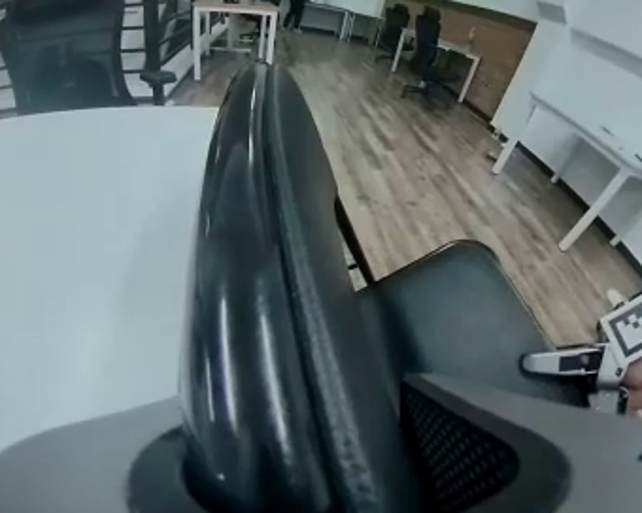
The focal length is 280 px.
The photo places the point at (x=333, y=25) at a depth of 536 cm.
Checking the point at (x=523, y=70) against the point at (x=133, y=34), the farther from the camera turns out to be the point at (x=523, y=70).
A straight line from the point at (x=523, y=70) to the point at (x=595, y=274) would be 249 cm long.
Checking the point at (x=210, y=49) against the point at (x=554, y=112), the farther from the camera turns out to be the point at (x=210, y=49).
